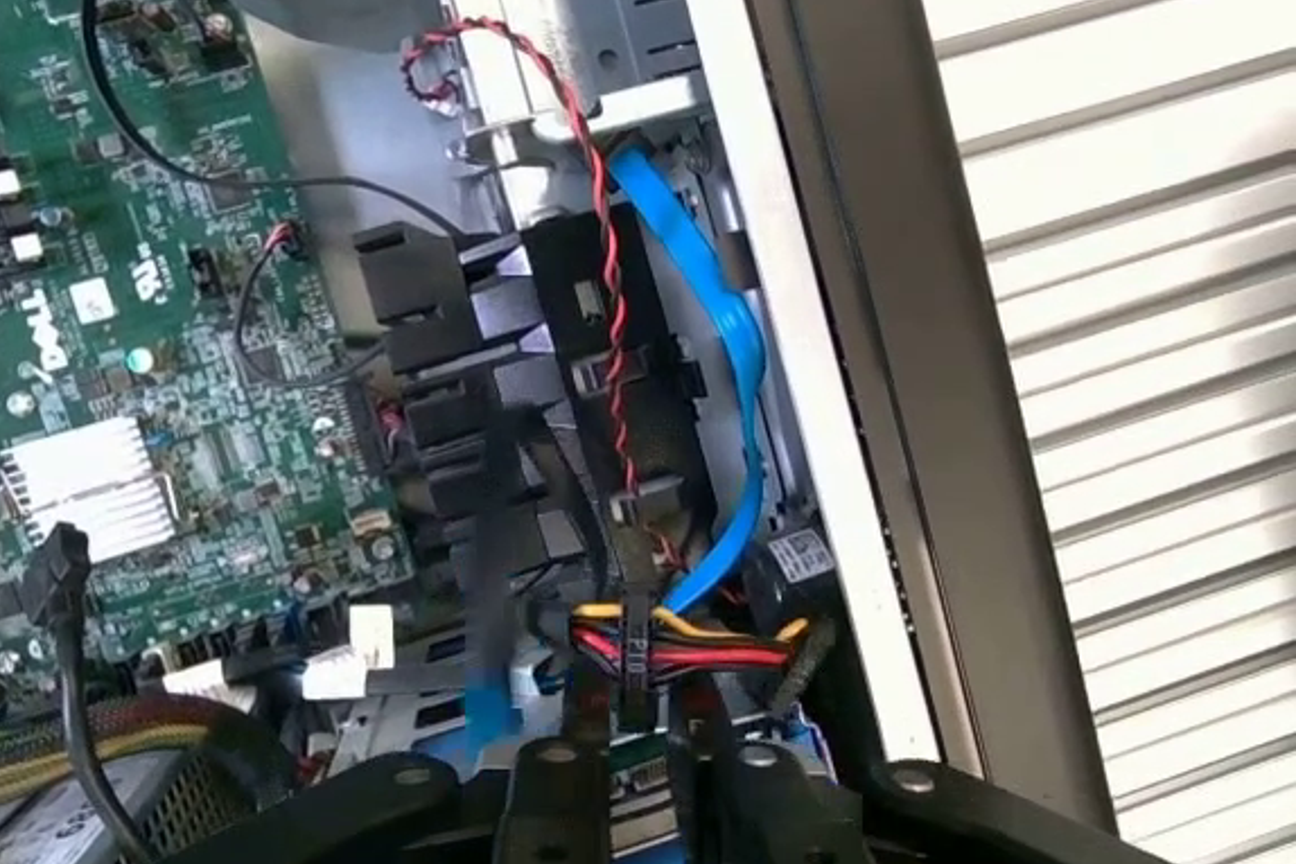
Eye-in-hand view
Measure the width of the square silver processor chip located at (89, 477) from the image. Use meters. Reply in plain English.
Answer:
A grasp on the square silver processor chip located at (89, 477) requires a jaw opening of about 0.046 meters.
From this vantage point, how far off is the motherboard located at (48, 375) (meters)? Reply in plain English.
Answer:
The camera sees the motherboard located at (48, 375) at a depth of 0.298 meters.
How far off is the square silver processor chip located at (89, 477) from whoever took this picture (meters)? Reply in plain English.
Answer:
Measured from the camera, the square silver processor chip located at (89, 477) is 0.293 meters away.
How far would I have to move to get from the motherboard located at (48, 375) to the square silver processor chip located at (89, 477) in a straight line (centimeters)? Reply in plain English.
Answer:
The straight-line distance between the motherboard located at (48, 375) and the square silver processor chip located at (89, 477) is 3.8 centimeters.
